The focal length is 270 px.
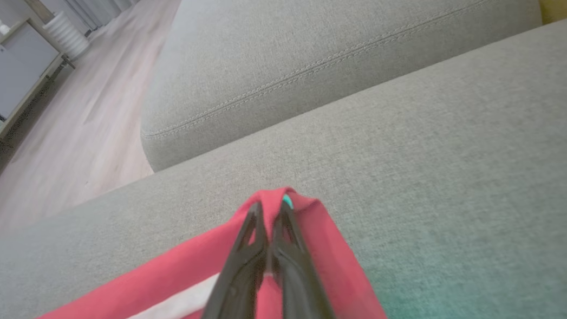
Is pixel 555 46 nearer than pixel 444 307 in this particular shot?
No

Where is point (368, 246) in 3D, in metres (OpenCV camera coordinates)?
(0.041, 0.042, 0.127)

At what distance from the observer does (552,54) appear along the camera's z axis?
17.3 cm

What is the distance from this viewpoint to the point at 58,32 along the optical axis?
2432mm

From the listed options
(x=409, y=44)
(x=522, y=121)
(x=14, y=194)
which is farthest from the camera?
(x=14, y=194)

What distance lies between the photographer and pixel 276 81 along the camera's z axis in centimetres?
33.7

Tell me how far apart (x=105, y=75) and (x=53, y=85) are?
1027mm

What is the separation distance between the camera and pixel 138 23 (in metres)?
2.415

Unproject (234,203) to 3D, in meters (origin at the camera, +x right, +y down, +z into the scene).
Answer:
(-0.034, 0.030, 0.178)

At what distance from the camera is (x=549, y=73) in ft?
0.532

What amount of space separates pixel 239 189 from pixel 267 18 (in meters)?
0.297

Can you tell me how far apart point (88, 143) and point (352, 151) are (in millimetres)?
1531

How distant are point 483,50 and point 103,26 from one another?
13.232ft

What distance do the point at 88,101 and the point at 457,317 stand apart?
2.128 m

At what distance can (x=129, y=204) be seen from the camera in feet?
0.759

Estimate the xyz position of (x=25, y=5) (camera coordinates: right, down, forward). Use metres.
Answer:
(-2.440, -1.477, 2.412)

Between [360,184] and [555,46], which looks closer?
[360,184]

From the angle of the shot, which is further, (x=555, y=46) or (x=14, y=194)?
(x=14, y=194)

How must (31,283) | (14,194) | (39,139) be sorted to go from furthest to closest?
(39,139) → (14,194) → (31,283)

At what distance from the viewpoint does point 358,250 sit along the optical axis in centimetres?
12.6

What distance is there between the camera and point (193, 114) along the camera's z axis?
368 mm

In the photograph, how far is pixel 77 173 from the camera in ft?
3.779

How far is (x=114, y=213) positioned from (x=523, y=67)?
32.6cm
